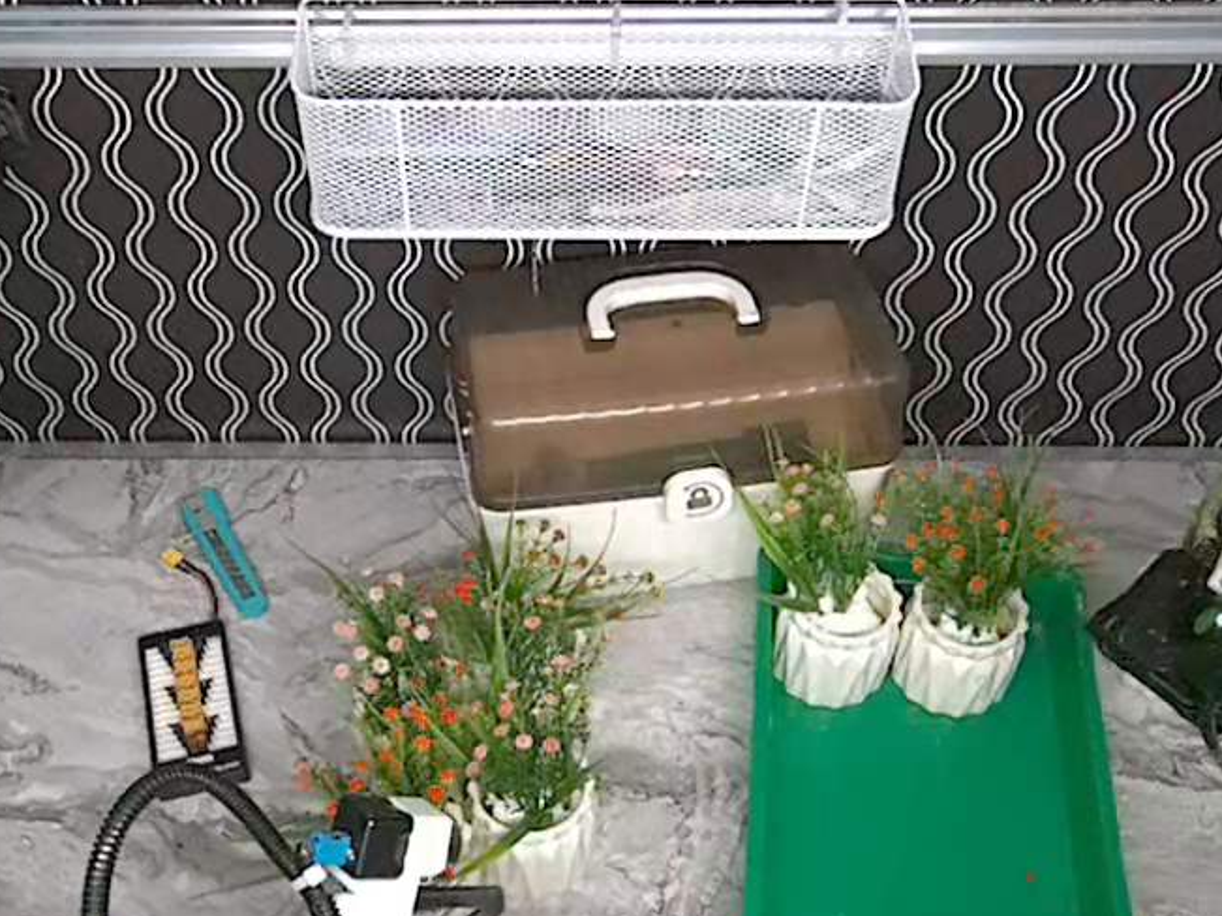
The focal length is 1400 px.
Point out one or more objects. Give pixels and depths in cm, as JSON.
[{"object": "black picture card", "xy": [199, 738], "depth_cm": 102.3}, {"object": "brown lidded storage box", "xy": [633, 398], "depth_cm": 96.8}, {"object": "teal handled tool", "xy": [246, 580], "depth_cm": 112.9}]
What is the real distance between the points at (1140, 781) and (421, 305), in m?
0.670
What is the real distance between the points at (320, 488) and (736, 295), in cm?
39.7
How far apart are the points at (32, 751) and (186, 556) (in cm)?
20.2
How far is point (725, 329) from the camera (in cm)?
101.9
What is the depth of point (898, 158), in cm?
92.0
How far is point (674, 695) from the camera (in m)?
1.067
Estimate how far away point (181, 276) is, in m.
1.143
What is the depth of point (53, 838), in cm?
99.5
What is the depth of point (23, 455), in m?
1.253
